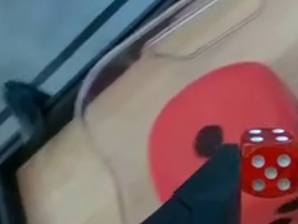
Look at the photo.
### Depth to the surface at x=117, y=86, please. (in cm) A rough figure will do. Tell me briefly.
The camera is 39cm from the surface at x=117, y=86.

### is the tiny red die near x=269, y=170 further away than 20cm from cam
no

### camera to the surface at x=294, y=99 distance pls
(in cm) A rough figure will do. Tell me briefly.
Approximately 20cm.

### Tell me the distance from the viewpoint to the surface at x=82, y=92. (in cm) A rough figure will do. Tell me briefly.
It's 39cm away.

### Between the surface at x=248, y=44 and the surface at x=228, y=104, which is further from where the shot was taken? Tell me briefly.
The surface at x=248, y=44 is more distant.

